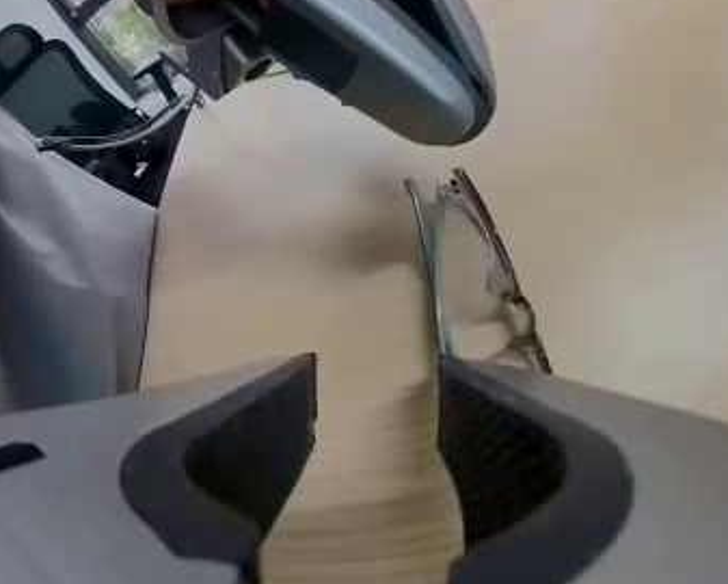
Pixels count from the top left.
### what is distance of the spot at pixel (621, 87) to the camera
~5.7 in.

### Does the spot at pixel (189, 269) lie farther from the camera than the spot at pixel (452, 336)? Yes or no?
Yes.

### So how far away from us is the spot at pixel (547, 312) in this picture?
~5.2 in.

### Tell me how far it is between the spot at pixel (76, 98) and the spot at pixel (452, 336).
~58.4 in.

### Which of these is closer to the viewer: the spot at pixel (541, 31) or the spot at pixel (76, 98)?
The spot at pixel (541, 31).

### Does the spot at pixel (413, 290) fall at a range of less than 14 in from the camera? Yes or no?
Yes.

